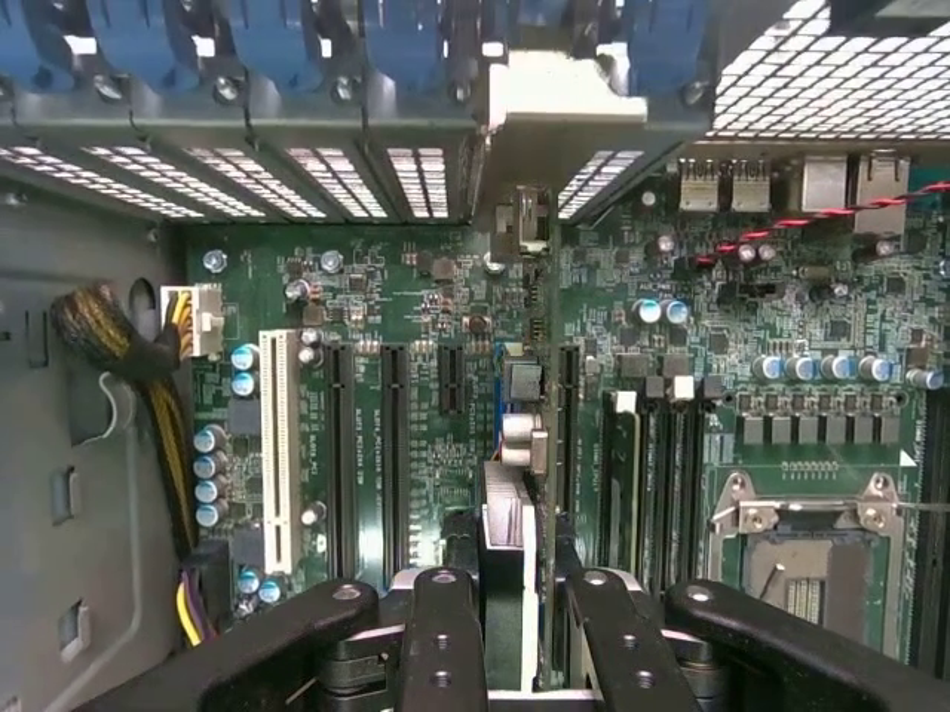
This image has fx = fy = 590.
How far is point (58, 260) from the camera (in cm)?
15.2
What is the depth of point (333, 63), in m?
0.10
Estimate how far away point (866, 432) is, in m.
0.21
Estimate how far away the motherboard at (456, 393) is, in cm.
22.1
